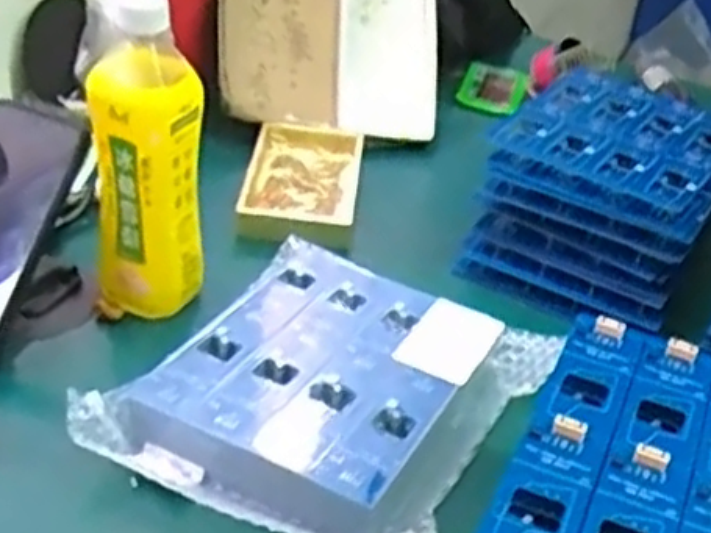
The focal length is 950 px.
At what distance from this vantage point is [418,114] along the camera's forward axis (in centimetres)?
96.1

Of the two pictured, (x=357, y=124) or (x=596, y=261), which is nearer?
(x=596, y=261)

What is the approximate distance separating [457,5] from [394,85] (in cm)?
15.3

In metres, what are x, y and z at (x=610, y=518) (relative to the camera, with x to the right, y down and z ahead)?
(0.114, 0.113, 0.415)

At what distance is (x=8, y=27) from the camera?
89.0 centimetres

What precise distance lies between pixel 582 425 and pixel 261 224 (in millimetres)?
421

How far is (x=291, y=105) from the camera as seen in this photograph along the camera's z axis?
953mm

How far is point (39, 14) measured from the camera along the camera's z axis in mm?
870

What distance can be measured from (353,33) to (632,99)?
301 millimetres

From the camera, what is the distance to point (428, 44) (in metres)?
0.987

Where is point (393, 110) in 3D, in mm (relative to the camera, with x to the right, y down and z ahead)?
(38, -156, 962)

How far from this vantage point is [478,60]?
46.17 inches

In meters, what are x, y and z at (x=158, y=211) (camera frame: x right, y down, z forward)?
(-0.132, -0.036, 0.658)

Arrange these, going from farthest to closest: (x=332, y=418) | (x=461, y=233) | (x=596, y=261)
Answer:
1. (x=461, y=233)
2. (x=596, y=261)
3. (x=332, y=418)

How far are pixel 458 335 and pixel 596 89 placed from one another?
0.326 m

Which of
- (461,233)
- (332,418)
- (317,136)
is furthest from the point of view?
(317,136)

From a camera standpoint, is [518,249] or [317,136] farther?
[317,136]

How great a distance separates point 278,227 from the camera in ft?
2.675

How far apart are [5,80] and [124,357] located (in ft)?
1.190

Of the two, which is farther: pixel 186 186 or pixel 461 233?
pixel 461 233

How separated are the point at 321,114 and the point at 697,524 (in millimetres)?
642

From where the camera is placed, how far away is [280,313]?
64.7 centimetres

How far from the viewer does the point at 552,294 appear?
76.6 centimetres
